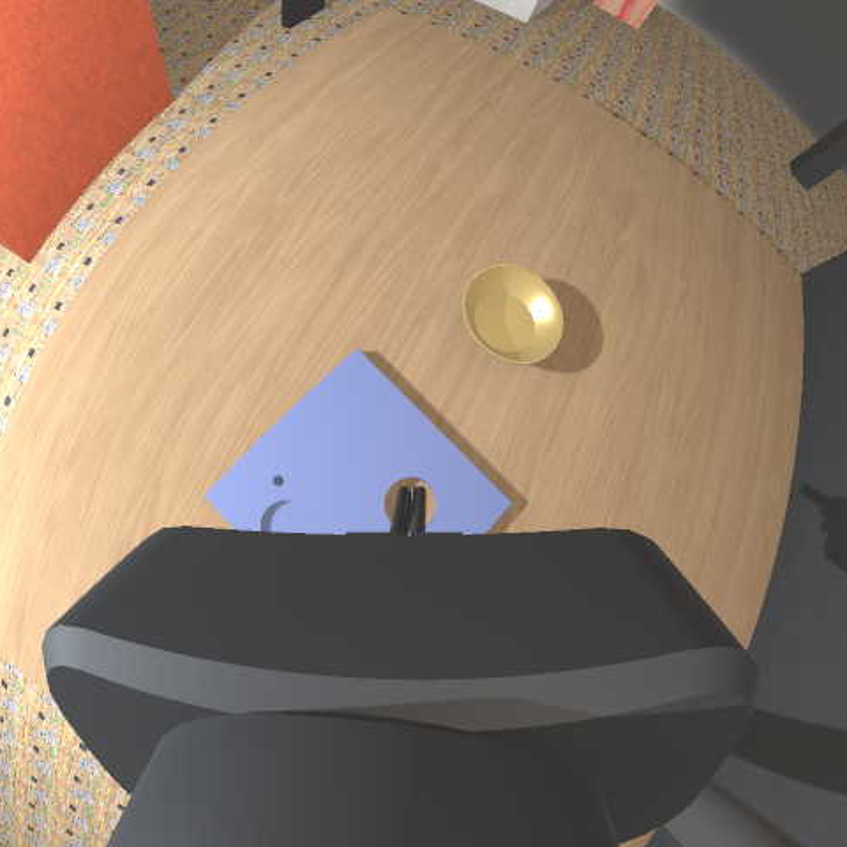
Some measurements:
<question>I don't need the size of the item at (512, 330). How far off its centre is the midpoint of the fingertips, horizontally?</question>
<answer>about 0.23 metres</answer>
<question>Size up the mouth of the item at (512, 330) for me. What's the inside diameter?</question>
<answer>about 0.11 metres</answer>
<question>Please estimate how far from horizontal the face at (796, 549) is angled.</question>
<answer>about 90 degrees</answer>
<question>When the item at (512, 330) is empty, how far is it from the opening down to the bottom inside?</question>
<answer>about 0.03 metres</answer>
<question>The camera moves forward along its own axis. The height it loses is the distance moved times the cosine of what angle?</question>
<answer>about 15 degrees</answer>
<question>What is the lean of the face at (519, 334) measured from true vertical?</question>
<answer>about 90 degrees</answer>
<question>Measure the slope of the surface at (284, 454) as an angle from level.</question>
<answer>about 0 degrees</answer>
